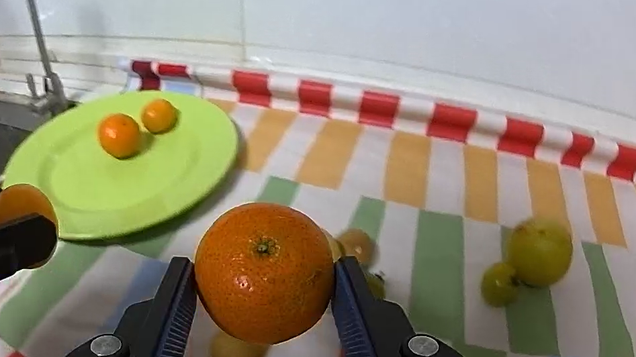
If crop_x is updated from the yellow-green fruit at (538, 246)'s center x to the bigger orange at (262, 262)'s center x, does the crop move toward the right or left?
left
Sweeping the small orange at (117, 131) closer to the bigger orange at (262, 262): fingers go on which side of the small orange at (117, 131), left or right, in the camera view?
left
Measuring each object's horizontal distance from the right edge of the image, which is farther, the yellow-green fruit at (538, 246) or the small orange at (117, 131)?
the small orange
If the small orange at (117, 131) is ranked as less distant from the camera than the yellow-green fruit at (538, 246), is that ranking correct or wrong?
wrong
If only the left half of the picture were kept, would the part of the green plate at (102, 198) be cropped out?
no
